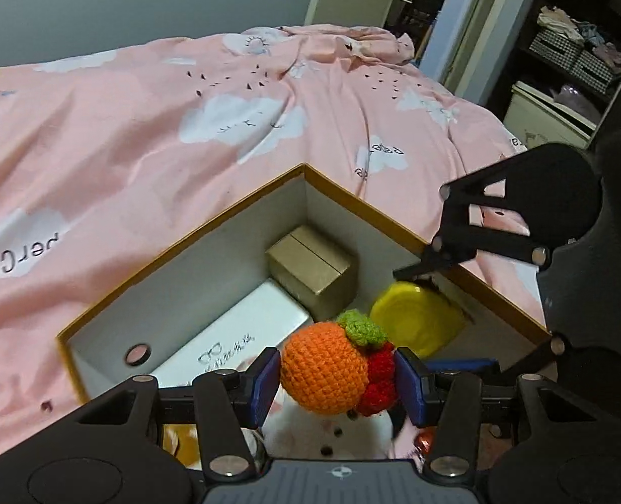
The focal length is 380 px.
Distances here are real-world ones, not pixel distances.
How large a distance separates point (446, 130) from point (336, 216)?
55.3 centimetres

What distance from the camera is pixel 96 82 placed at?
0.40m

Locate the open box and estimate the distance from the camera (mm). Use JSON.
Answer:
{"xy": [178, 253], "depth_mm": 237}

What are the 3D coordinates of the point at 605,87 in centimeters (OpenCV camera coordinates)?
(149.4, -88.1, 134.4)

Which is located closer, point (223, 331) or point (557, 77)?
point (223, 331)

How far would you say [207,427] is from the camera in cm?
7.3

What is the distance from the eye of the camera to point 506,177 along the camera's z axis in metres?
0.15

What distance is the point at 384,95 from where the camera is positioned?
805 mm

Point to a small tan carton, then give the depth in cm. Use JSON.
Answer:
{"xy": [312, 263], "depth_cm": 28.8}

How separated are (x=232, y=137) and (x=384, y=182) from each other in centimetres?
21.6

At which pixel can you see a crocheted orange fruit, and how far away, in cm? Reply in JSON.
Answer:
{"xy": [323, 368], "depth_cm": 13.5}

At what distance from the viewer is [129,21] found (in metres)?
1.32

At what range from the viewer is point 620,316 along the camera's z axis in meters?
0.10

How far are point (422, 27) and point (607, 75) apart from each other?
2.57m

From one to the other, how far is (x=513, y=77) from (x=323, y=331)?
2171 mm

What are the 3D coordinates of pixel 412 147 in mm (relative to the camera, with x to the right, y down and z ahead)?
(176, -184, 621)

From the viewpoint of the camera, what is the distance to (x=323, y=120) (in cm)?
61.8

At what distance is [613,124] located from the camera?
4.406 ft

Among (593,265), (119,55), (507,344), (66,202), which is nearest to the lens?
(593,265)

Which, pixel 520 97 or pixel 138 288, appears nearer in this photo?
pixel 138 288
